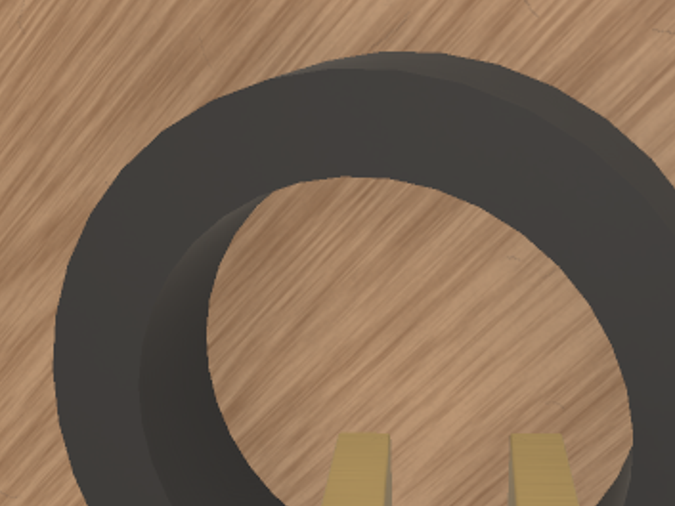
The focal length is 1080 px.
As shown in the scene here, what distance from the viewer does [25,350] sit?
0.207 meters

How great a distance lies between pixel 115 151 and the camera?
189mm

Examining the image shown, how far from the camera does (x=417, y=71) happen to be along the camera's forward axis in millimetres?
145

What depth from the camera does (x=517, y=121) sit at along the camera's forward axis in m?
0.140

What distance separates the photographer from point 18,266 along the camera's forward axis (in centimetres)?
20.2
